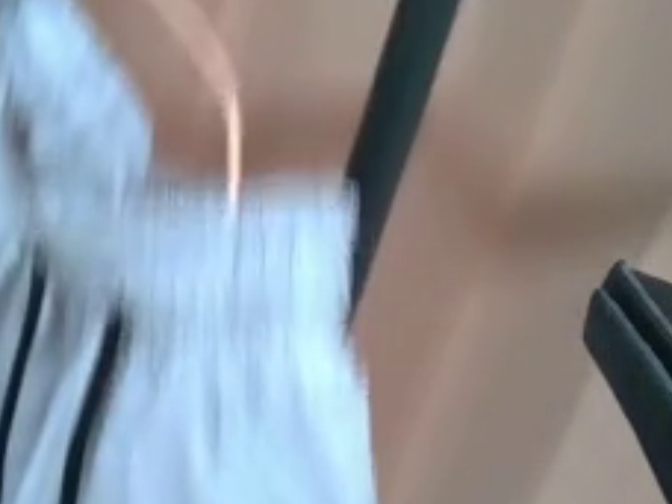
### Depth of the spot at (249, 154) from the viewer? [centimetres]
approximately 53.3 cm

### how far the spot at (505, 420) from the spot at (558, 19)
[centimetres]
approximately 25.7 cm

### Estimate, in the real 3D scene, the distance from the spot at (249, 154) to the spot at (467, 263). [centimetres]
approximately 14.8 cm

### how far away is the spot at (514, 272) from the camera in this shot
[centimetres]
approximately 59.2 cm

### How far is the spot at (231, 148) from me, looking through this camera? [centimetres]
approximately 53.0 cm

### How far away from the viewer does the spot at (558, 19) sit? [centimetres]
approximately 52.5 cm

